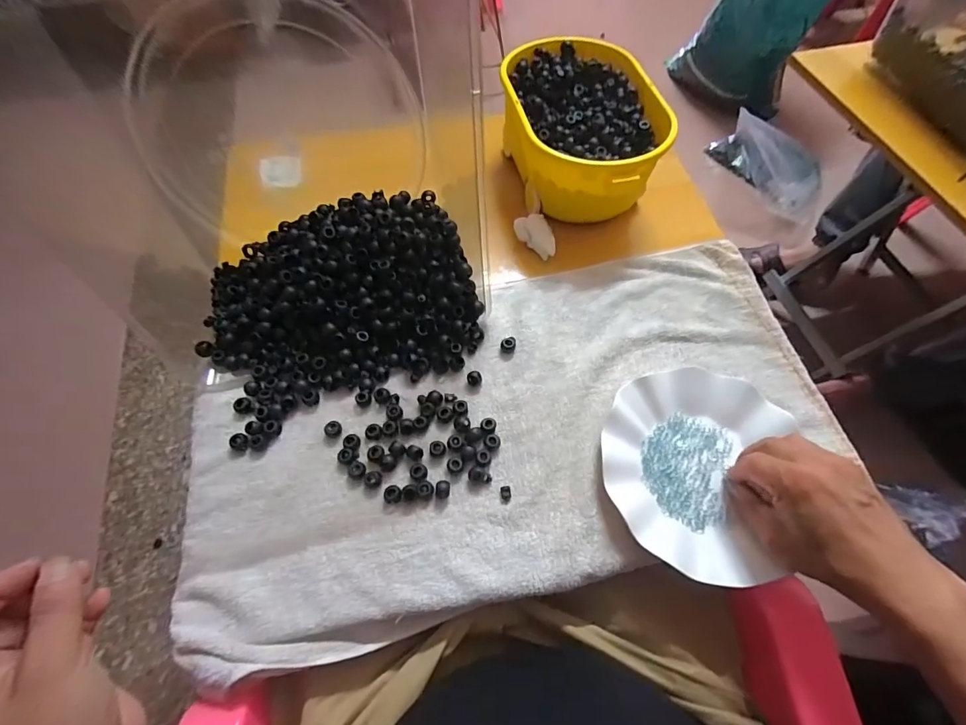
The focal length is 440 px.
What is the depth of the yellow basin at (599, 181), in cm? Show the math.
Edges: (588, 37), (588, 223)
Physical size: about 22.1 cm
Size in pixels = 223 - 37 = 186 px
Depth = focal length * physical size / size in pixels = 440 * 22.1 / 186 = 52.3 cm
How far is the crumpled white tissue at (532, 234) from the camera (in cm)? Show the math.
Edges: (522, 216), (547, 260)
Physical size: about 5.8 cm
Size in pixels = sqrt((547 - 522)^2 + (260 - 216)^2) = 51 px
Depth = focal length * physical size / size in pixels = 440 * 5.8 / 51 = 50.0 cm
